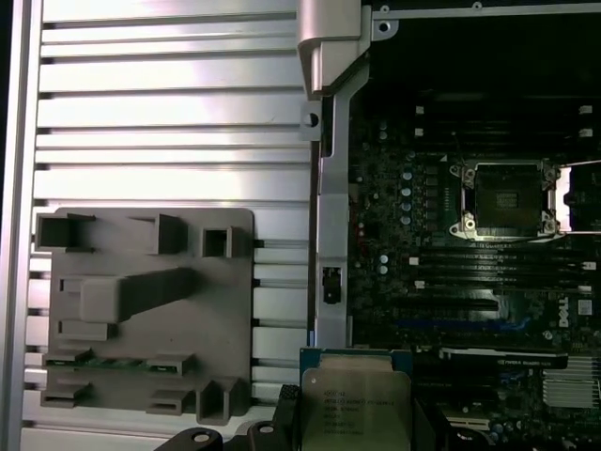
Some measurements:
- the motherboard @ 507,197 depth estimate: 13 inches
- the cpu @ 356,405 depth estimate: 5 inches
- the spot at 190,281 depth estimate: 15 inches
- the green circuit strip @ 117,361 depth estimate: 15 inches
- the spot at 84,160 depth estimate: 16 inches
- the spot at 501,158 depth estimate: 13 inches
